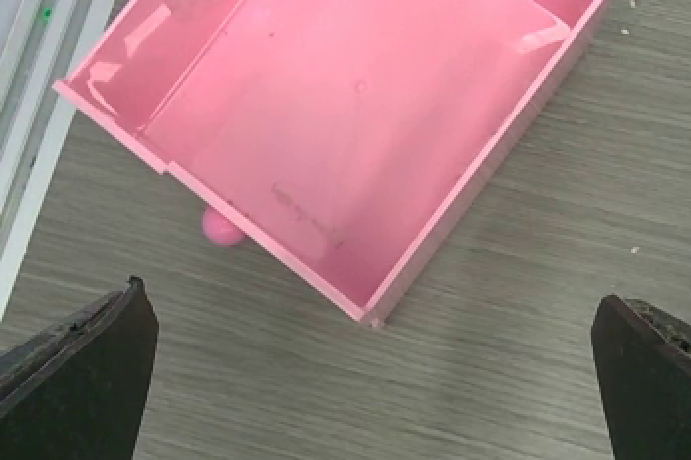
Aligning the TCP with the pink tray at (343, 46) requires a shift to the left.
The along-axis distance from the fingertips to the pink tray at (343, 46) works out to 21 centimeters.
